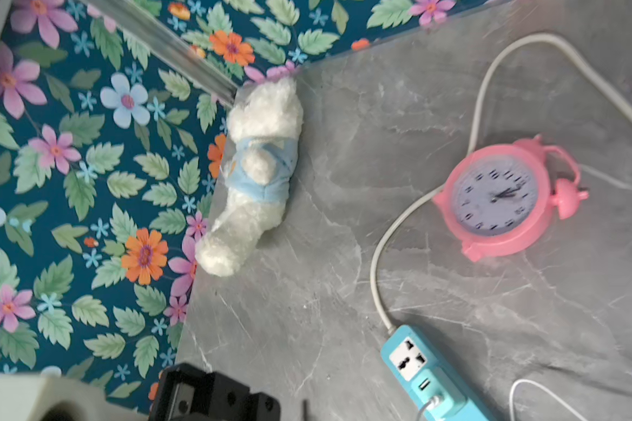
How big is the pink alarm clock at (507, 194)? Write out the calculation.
True size ≈ 13.8 cm
Edge pixels: (453, 233), (566, 153)
Size in the image = √((566 - 453)² + (233 - 153)²) = 138 px
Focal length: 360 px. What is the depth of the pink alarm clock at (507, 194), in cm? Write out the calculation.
Distance from the camera = focal length × true size / size in the image = 360 × 13.8 / 138 = 36.0 cm
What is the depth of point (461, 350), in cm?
39.8
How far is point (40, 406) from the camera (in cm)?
10.4
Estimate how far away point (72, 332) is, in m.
0.638
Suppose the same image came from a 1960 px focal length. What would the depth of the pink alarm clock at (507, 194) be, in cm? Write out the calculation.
Distance from the camera = focal length × true size / size in the image = 1960 × 13.8 / 138 = 196.0 cm
